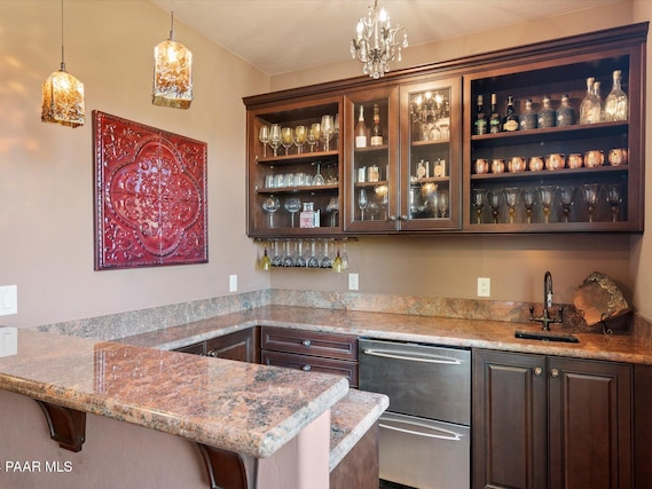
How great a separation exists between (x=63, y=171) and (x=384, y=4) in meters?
1.86

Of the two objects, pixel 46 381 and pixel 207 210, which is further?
pixel 207 210

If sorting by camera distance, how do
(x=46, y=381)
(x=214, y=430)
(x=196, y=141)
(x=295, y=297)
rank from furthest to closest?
(x=295, y=297) → (x=196, y=141) → (x=46, y=381) → (x=214, y=430)

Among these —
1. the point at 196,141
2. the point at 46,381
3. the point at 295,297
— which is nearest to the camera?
the point at 46,381

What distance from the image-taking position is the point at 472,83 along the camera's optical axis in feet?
7.51

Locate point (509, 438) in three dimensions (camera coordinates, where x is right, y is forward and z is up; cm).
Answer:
(90, 192, -95)

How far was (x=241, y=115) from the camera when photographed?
289 cm

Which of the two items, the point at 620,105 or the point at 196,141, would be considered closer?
the point at 620,105

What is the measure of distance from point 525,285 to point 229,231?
1.97 m

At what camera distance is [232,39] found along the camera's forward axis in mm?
2593

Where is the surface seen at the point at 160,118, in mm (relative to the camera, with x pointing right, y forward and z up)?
(-940, 2235, 718)

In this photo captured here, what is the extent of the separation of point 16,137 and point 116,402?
1.46 metres

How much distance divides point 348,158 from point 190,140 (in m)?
1.00

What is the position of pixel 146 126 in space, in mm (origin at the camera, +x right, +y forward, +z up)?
(-977, 2129, 641)

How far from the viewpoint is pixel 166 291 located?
89.3 inches

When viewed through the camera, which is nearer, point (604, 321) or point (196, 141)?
point (604, 321)

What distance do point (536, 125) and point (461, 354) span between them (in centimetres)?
134

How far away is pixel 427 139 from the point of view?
7.88 ft

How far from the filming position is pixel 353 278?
2.90m

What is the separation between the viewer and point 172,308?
2.30 m

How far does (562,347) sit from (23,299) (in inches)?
93.6

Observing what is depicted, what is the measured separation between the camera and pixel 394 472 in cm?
217

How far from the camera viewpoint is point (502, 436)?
1.93 m
